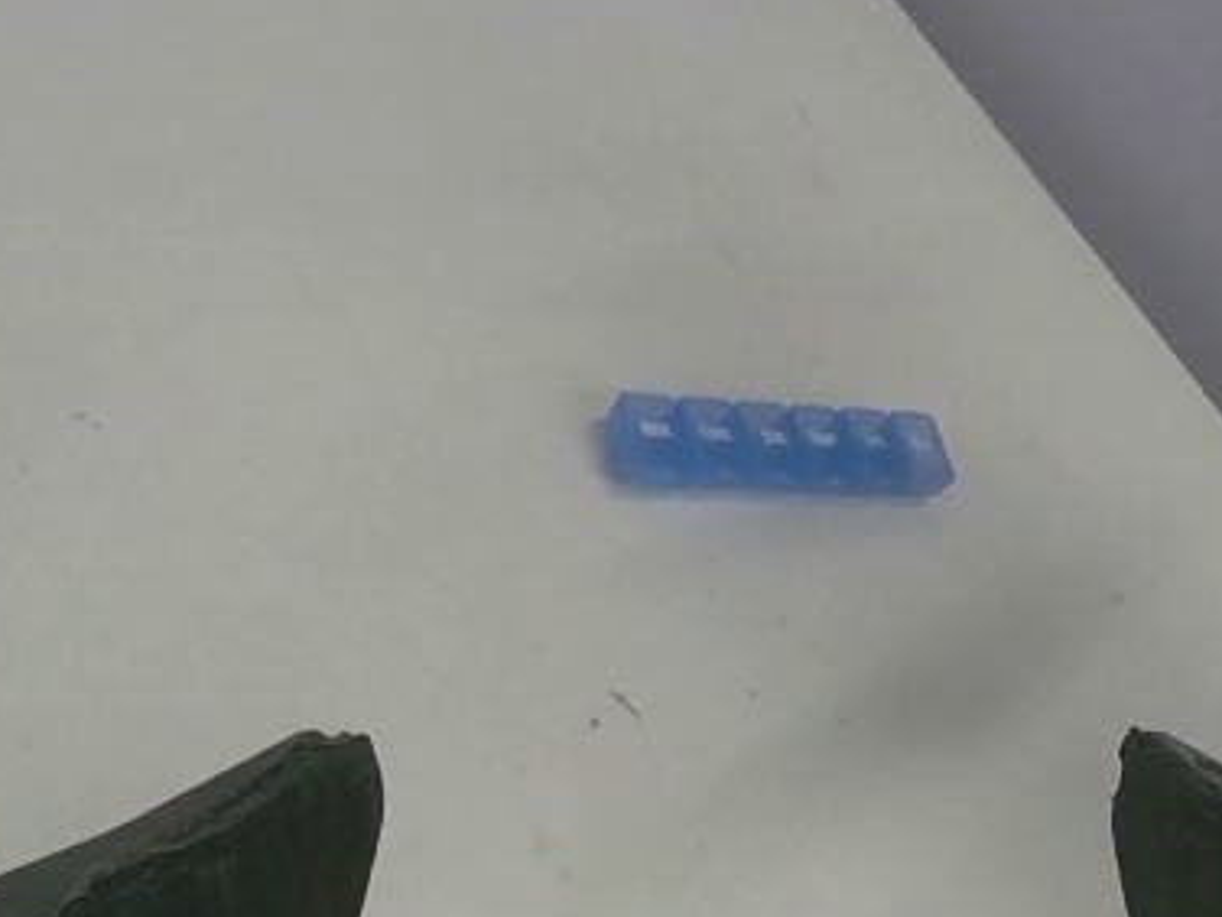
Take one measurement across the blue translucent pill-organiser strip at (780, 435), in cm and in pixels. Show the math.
Actual span ~ 3.9 cm
Opposite edges: (776, 489), (783, 404)
Apparent span = sqrt((783 - 776)**2 + (489 - 404)**2) = 85 px
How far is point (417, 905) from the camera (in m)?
0.409
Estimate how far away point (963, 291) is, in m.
0.717
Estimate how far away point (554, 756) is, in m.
0.458
